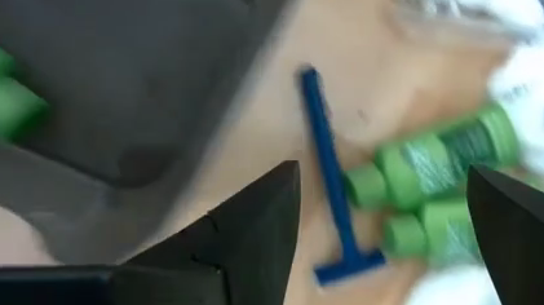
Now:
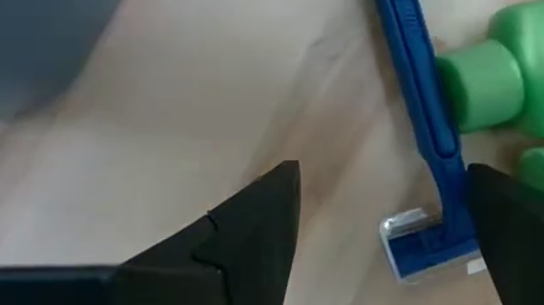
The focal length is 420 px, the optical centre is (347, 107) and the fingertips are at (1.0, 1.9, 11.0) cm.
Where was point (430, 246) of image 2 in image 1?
[337, 274]
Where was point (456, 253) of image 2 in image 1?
[351, 277]
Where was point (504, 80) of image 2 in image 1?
[375, 185]
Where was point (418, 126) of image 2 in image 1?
[334, 208]
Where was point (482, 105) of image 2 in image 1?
[364, 199]
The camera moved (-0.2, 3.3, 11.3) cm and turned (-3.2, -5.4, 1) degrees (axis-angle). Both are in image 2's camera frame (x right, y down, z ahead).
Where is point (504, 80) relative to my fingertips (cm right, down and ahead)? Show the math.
Same point in image 1: (375, 185)
Lens distortion: small
With the camera's turn undone = (375, 185) rotated by (3.2, 5.4, -1) degrees = (416, 161)
Disparity in x = 416 - 504 = -88 px
Pixels from centre = 416 - 347 = 69 px
Depth = (focal length × move right - pixels from centre × move ahead) / disparity = (420 × (-0.2) - 69 × 11.3) / (-88) = (-84 - 779.7) / (-88) = -863.7 / (-88) = 9.8 cm
Right of the camera = (x - centre x) × depth / focal length = (504 - 347) × 9.8 / 420 = 3.7 cm
Down from the camera = (y - centre y) × depth / focal length = (80 - 107) × 9.8 / 420 = -0.6 cm
From the fingertips = (right, down, depth) - fingertips = (3.7, -0.6, 9.8) - (1.0, 1.9, 11.0) = (2.7, -2.5, -1.2) cm
Between the fingers? no
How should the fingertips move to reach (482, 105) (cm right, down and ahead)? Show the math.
Same point in image 1: (364, 199)
Lens distortion: small
With the camera's turn undone = (364, 199) rotated by (3.2, 5.4, -1) degrees = (405, 175)
Disparity in x = 405 - 482 = -77 px
Pixels from centre = 405 - 347 = 58 px
Depth = (focal length × move right - pixels from centre × move ahead) / disparity = (420 × (-0.2) - 58 × 11.3) / (-77) = (-84 - 655.4) / (-77) = -739.4 / (-77) = 9.6 cm
Right of the camera = (x - centre x) × depth / focal length = (482 - 347) × 9.6 / 420 = 3.1 cm
Down from the camera = (y - centre y) × depth / focal length = (105 - 107) × 9.6 / 420 = 0.0 cm
From the fingertips = (right, down, depth) - fingertips = (3.1, 0.0, 9.6) - (1.0, 1.9, 11.0) = (2.1, -1.9, -1.4) cm
Between the fingers? no
